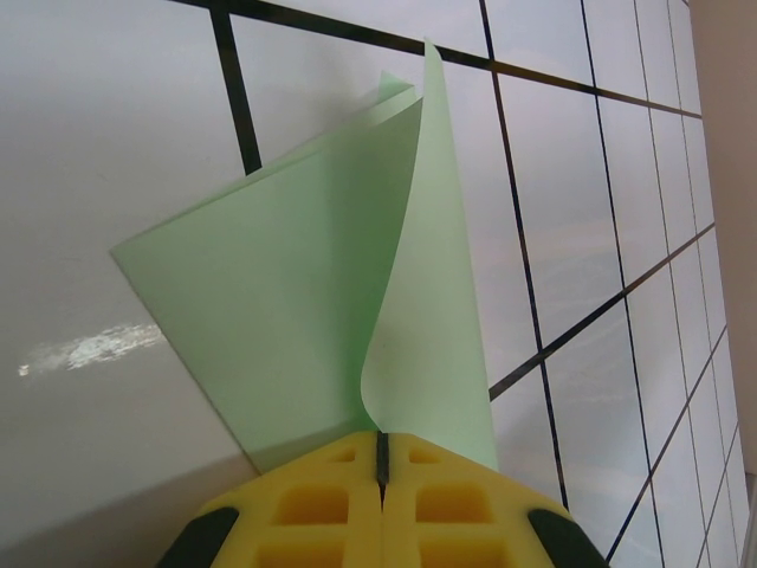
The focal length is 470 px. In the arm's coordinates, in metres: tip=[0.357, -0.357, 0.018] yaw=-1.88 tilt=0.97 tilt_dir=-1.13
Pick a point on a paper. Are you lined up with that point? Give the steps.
Paper: pixel (309, 290)
Going straight down, the gripper lands at: (353, 451)
Error right in the picture ≈ -0.015 m
Error up in the picture ≈ 0.033 m
Picture right, in the arm's axes = (cos(yaw), sin(yaw)) = (cos(-1.88), sin(-1.88)) = (-0.304, -0.953)
Picture up, in the arm's axes = (-sin(yaw), cos(yaw)) = (0.953, -0.304)
Move = error right × picture right + error up × picture up = -0.015 × (-0.304, -0.953) + 0.033 × (0.953, -0.304) = (0.036, 0.004) m
New position = tip + move = (0.357, -0.357) + (0.036, 0.004) = (0.393, -0.353) m
Distance to move = √(0.036² + 0.004²) = 0.036 m
Lined up (within 0.02 m)? 0.036 ≥ 0.02, so no
